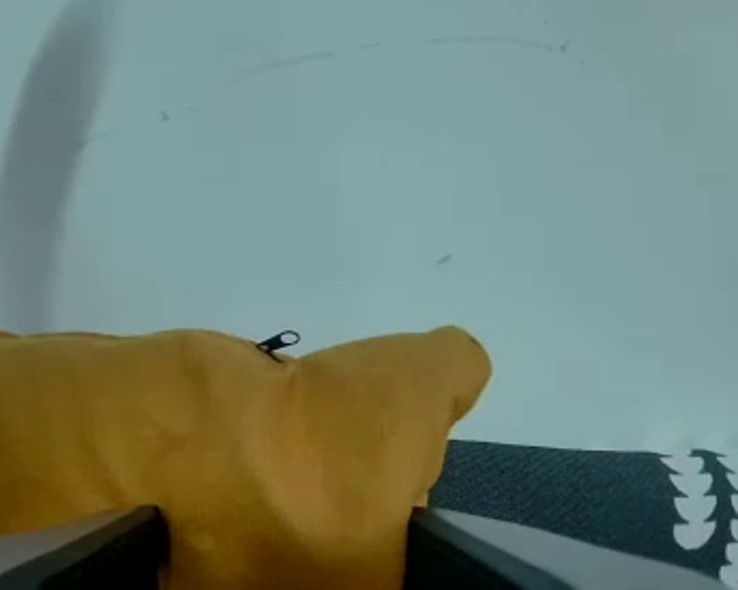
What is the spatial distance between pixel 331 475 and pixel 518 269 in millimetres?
201

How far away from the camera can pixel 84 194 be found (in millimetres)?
264

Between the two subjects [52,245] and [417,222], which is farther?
[52,245]

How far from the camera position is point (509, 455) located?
0.208 meters

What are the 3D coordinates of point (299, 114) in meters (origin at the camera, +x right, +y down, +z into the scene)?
(-0.047, -0.141, 0.239)

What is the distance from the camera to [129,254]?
25.9 cm

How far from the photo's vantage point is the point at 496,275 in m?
0.228

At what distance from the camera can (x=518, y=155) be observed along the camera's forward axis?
0.224 m

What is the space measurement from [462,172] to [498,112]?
0.175 feet

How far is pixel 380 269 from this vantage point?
23.6cm

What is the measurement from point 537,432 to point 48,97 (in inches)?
25.14

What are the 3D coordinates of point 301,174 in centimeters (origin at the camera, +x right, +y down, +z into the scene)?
(-4.8, -9.2, 24.0)

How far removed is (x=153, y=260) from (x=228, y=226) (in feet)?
0.281

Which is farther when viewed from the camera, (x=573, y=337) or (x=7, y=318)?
(x=7, y=318)

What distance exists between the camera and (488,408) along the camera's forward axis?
230 mm

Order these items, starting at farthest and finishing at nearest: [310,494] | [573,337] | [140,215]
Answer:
[140,215], [573,337], [310,494]

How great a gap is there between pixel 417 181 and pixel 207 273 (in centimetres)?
17.9

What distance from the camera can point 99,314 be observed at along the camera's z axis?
266 mm

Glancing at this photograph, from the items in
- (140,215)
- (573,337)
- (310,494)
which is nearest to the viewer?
(310,494)

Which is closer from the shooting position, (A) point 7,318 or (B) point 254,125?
(B) point 254,125

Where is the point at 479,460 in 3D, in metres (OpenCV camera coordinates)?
(0.080, 0.108, 0.206)

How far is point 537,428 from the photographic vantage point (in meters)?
0.226

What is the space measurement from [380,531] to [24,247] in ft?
1.664
